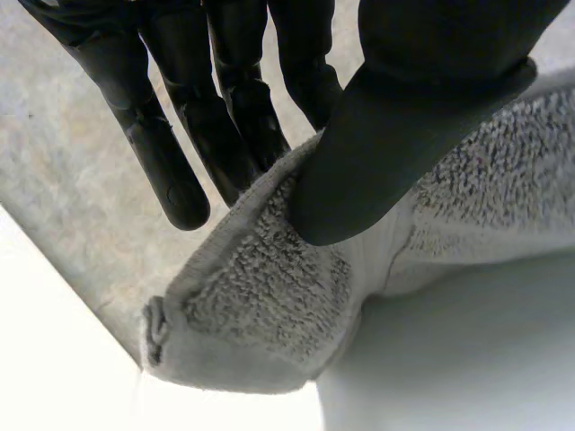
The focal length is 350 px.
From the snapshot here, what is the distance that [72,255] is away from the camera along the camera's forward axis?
619 millimetres

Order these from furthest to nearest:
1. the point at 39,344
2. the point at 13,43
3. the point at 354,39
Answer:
the point at 354,39
the point at 13,43
the point at 39,344

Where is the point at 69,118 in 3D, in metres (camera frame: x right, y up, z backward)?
(-0.368, 0.168, -0.588)

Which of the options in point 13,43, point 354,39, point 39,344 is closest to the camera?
point 39,344

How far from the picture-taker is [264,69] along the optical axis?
0.658m

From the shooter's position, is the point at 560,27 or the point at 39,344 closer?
the point at 39,344

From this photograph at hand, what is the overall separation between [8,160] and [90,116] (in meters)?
0.148

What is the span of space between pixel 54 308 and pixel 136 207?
0.669 ft

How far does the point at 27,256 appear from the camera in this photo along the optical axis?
56.1 centimetres

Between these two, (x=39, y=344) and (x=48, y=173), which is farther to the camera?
(x=48, y=173)

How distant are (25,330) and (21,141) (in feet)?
1.029

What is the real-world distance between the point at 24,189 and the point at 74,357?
294 mm

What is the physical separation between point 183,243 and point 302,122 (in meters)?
0.326

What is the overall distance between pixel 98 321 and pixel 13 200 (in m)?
0.250

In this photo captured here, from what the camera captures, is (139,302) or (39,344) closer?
(39,344)

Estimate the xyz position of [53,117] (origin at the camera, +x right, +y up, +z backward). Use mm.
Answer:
(-391, 169, -582)

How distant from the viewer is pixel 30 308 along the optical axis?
493 millimetres

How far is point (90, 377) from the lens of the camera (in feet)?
1.704

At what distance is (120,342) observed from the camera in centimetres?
65.9

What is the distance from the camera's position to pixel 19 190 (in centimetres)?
58.5

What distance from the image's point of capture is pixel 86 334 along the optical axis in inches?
22.67

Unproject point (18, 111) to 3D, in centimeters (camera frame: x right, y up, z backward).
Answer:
(-43.9, 17.4, -56.9)

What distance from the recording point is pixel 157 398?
0.538 m
